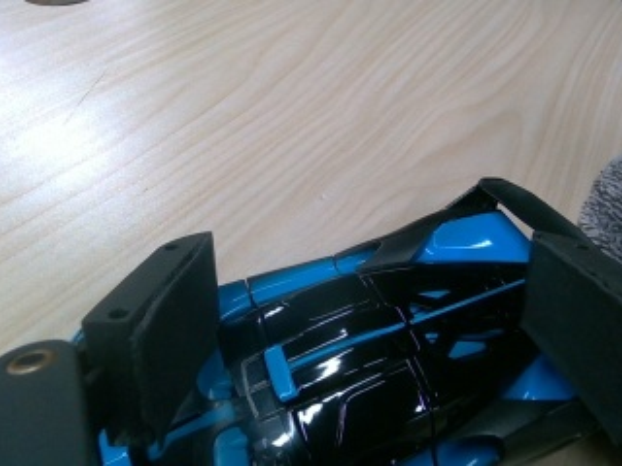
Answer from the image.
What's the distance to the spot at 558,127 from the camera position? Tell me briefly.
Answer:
Looks like 19.9 centimeters.
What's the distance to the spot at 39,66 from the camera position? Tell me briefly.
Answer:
Looks like 21.3 centimeters.
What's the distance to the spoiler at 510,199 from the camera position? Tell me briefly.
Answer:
Looks like 10.5 centimeters.
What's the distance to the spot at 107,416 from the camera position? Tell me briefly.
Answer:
Looks like 6.5 centimeters.
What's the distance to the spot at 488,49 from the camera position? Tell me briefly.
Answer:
Looks like 24.5 centimeters.
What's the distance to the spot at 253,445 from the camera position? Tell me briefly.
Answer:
Looks like 7.3 centimeters.
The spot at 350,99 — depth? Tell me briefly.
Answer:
Around 20.6 centimeters.
